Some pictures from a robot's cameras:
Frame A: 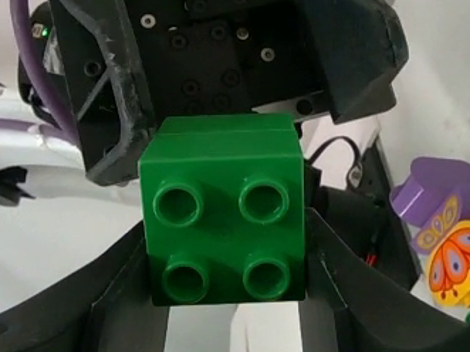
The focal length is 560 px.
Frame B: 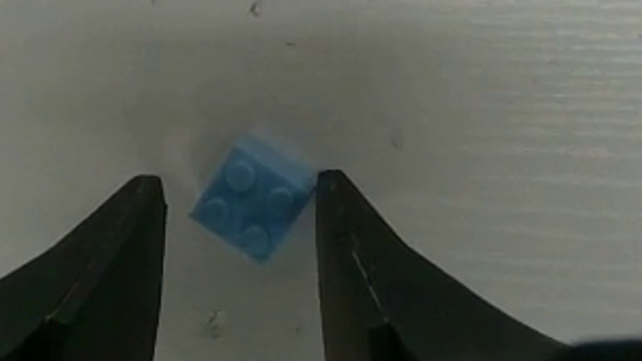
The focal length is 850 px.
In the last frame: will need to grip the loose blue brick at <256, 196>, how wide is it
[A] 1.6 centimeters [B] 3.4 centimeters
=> [A] 1.6 centimeters
